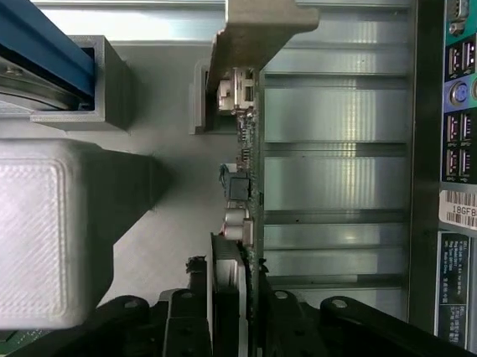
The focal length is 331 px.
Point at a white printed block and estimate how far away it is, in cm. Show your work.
Position in the image: (17, 230)
Edges: (44, 140), (44, 328)
Span in pixels = 328 - 140 = 188 px
Real span ~ 2.7 cm
Depth = focal length * real span / span in pixels = 331 * 2.7 / 188 = 4.8 cm
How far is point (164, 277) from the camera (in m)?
0.189
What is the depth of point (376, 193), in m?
0.192
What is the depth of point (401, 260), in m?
0.193
